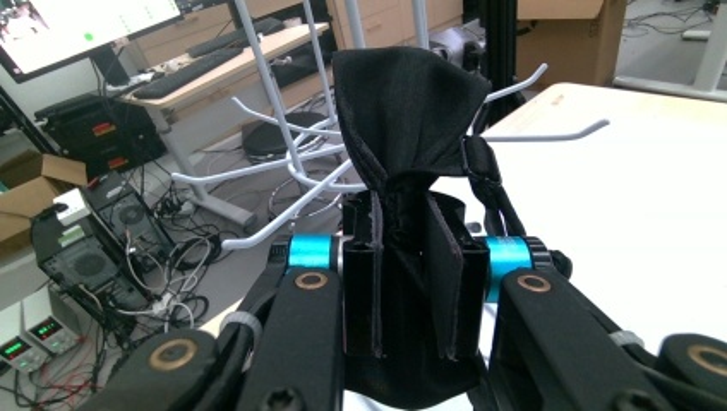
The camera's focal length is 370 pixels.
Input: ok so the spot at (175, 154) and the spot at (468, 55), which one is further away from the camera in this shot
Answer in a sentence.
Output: The spot at (468, 55) is more distant.
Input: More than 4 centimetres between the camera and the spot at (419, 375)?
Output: Yes
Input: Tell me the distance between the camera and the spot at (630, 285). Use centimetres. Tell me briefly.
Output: Close to 33 centimetres.
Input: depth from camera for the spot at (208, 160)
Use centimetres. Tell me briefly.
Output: Around 230 centimetres.
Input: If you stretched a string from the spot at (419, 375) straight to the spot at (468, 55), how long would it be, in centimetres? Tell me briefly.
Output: 249 centimetres
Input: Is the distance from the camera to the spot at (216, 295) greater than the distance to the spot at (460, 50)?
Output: No
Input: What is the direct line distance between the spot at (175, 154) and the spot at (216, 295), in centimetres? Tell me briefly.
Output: 67 centimetres
